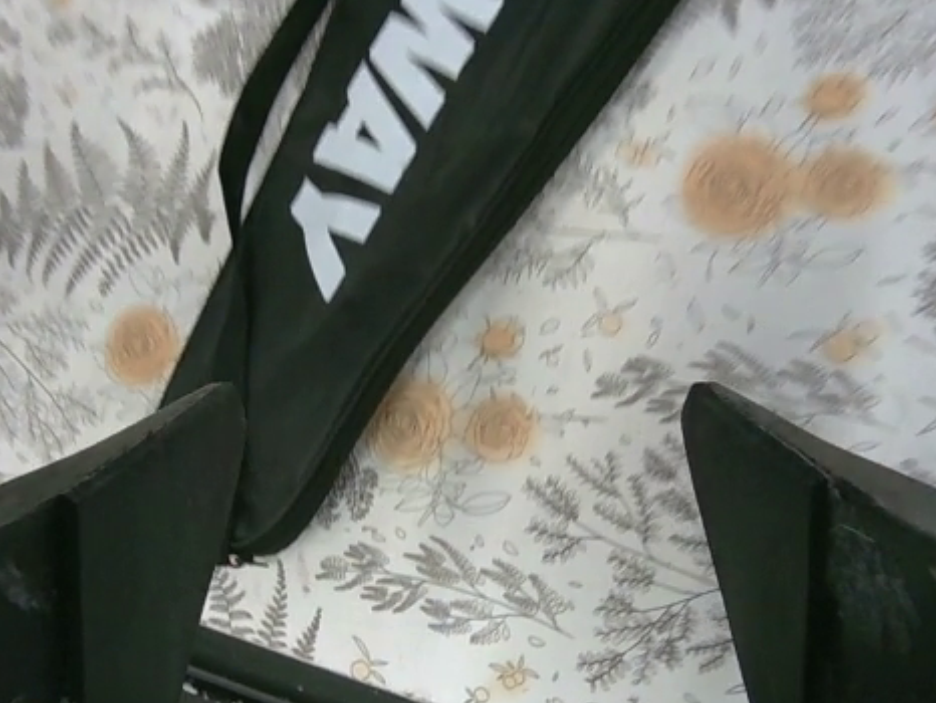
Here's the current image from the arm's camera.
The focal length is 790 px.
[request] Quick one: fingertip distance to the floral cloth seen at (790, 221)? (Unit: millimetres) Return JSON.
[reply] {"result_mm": 223}
